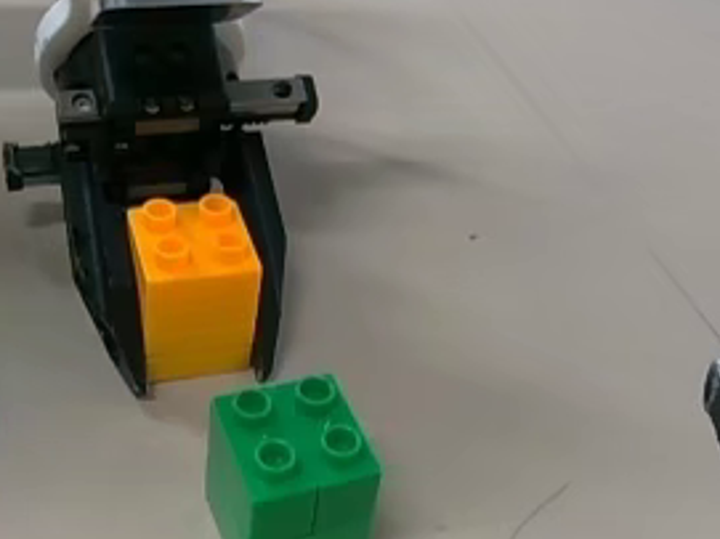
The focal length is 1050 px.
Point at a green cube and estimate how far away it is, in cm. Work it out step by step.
Location: (296, 468)
Edge pixels: (211, 502), (375, 456)
Apparent span = √((375 − 211)² + (502 − 456)²) = 170 px
Actual span ≈ 3.9 cm
Depth = focal length × actual span ÷ apparent span = 1050 × 3.9 ÷ 170 = 24.1 cm
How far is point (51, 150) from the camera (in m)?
0.308
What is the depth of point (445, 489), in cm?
25.9
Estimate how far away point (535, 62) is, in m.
0.420
